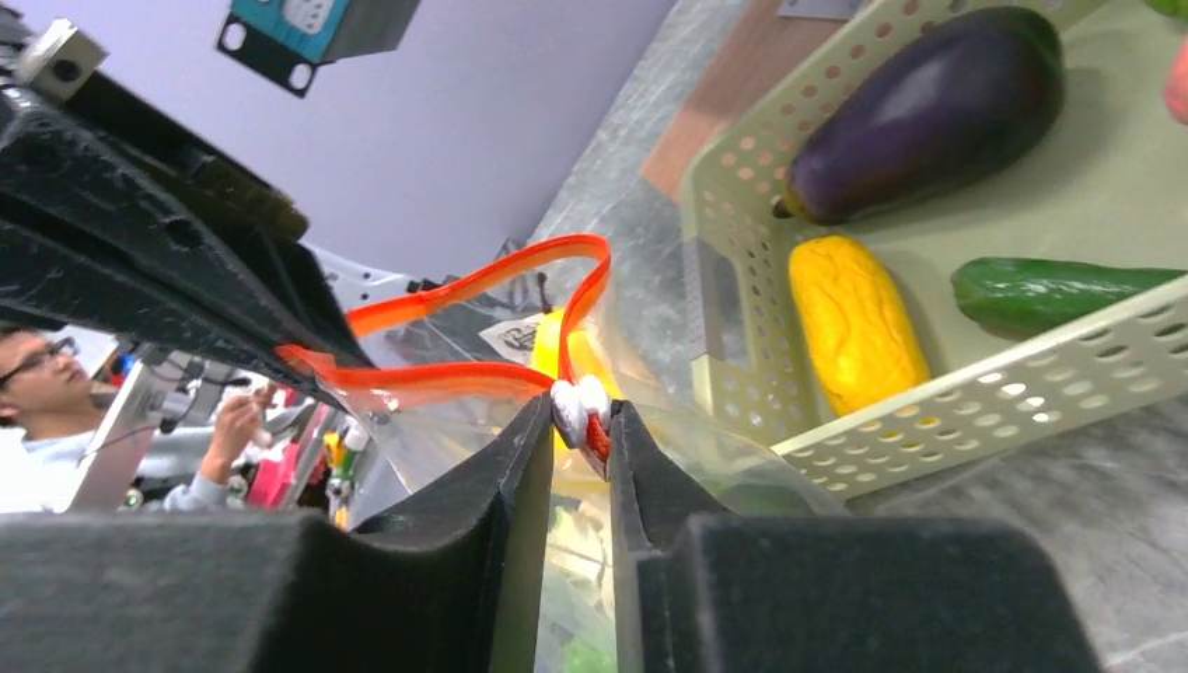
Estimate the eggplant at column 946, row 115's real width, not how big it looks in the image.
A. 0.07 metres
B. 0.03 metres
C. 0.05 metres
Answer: A
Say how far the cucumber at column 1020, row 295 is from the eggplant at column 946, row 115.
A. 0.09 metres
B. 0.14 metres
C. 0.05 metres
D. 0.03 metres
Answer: A
